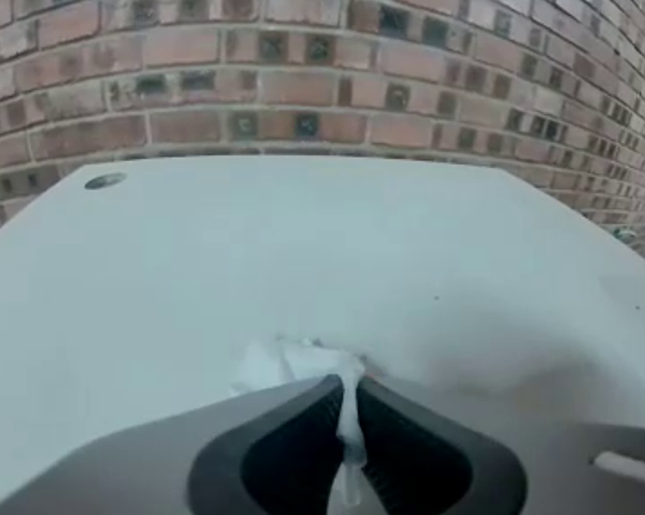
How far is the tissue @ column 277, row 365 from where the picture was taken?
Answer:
Around 0.140 m.
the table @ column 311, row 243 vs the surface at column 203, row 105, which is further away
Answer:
The surface at column 203, row 105 is further.
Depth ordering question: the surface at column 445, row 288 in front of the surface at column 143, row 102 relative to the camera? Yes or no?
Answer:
Yes.
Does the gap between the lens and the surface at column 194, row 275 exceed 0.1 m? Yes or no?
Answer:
Yes.
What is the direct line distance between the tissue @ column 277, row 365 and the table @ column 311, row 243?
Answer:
My estimate is 0.108 m.
